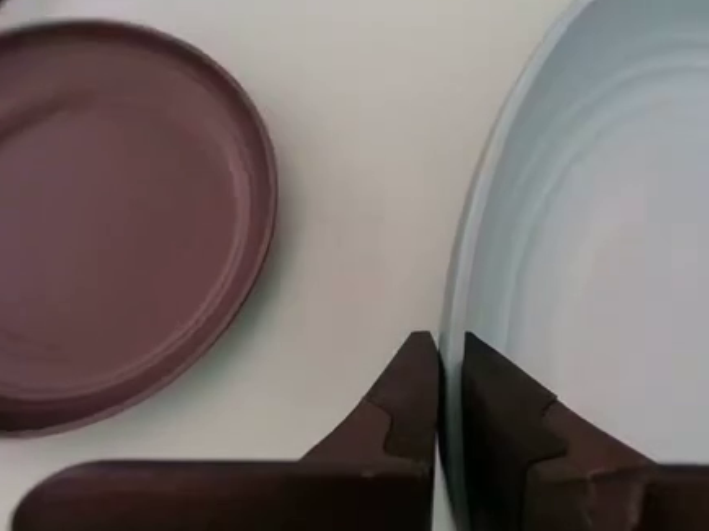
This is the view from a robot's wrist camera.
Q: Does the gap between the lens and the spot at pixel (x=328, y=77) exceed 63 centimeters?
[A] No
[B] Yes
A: [A]
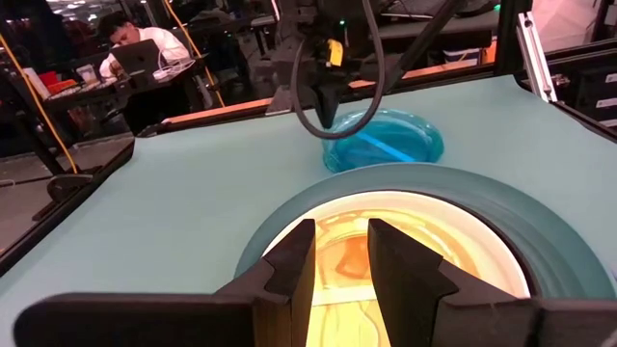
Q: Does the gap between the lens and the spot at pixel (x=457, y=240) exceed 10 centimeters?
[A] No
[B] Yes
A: [B]
